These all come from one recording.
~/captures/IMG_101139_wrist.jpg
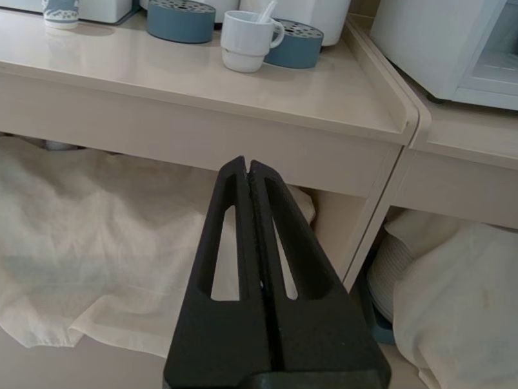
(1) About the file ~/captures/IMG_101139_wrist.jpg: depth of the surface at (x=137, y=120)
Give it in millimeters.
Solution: Estimated at 545 millimetres.
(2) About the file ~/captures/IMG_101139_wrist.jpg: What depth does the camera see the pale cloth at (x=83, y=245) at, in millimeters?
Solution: It's 788 millimetres away.
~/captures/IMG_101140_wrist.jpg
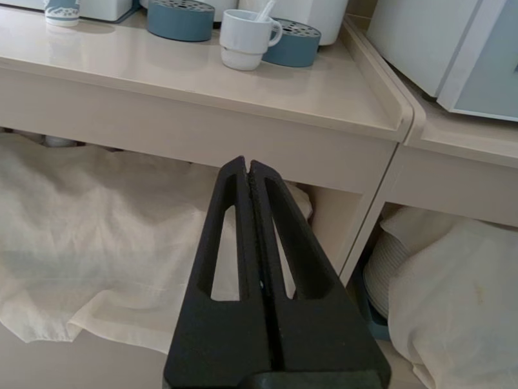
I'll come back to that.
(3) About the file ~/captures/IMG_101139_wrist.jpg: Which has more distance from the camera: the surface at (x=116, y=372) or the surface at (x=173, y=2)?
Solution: My answer is the surface at (x=116, y=372).
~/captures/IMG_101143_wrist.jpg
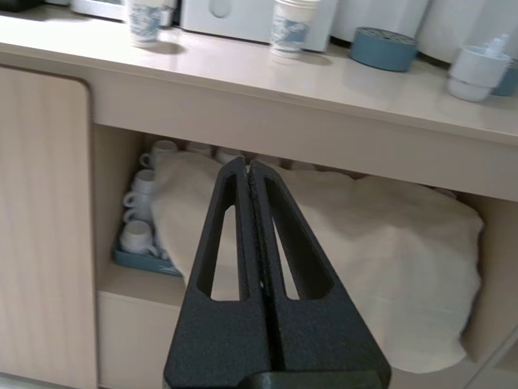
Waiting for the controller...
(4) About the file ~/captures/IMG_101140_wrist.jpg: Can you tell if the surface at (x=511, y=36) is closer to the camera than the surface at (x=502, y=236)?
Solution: yes
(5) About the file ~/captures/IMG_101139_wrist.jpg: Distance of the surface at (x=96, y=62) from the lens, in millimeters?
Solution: 557 millimetres.
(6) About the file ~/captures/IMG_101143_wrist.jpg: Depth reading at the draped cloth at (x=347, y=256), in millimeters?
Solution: I'd say 887 millimetres.
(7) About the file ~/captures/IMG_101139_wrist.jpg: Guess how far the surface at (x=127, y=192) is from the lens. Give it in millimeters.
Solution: Looks like 787 millimetres.
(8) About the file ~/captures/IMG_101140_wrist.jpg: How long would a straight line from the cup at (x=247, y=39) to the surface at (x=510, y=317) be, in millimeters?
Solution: Straight line: 703 millimetres.
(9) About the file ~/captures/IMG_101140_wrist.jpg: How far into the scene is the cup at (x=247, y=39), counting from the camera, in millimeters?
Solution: The cup at (x=247, y=39) sits about 609 millimetres away.
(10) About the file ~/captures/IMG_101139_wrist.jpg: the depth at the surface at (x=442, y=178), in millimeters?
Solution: I'd say 580 millimetres.
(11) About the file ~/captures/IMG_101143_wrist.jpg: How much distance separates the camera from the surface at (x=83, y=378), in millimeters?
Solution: About 1008 millimetres.
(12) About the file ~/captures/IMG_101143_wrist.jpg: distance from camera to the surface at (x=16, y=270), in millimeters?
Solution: Estimated at 816 millimetres.
